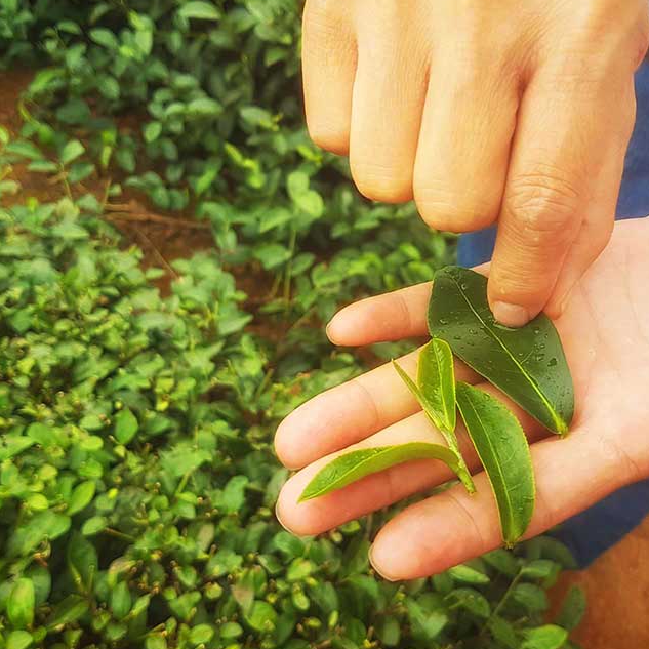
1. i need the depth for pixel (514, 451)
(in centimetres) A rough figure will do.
Approx. 27 cm
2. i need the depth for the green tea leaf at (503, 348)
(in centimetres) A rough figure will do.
Approx. 30 cm
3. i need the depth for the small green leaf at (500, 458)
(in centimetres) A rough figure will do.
Approx. 27 cm
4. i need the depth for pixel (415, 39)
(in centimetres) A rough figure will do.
Approx. 24 cm
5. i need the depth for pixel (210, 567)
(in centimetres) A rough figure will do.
Approx. 33 cm
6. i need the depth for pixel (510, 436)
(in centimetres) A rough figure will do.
Approx. 28 cm
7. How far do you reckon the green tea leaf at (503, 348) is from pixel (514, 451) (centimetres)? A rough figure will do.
Approx. 4 cm
